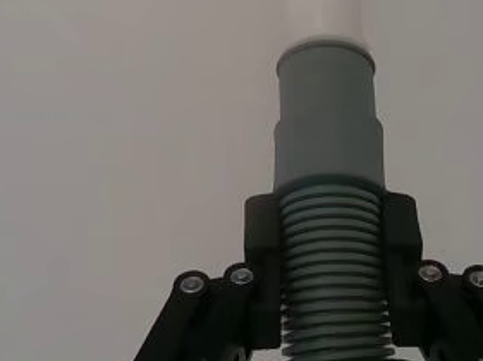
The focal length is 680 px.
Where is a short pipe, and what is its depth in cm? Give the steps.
Position in the image: (325, 112)
Endpoints: (276, 162), (383, 158)
Span in the image = √((383 − 276)² + (162 − 158)²) = 107 px
True span ≈ 2.5 cm
Distance from the camera = focal length × true span ÷ span in the image = 680 × 2.5 ÷ 107 = 15.9 cm
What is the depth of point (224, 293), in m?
0.144
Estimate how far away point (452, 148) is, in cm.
28.7
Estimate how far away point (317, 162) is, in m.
0.155
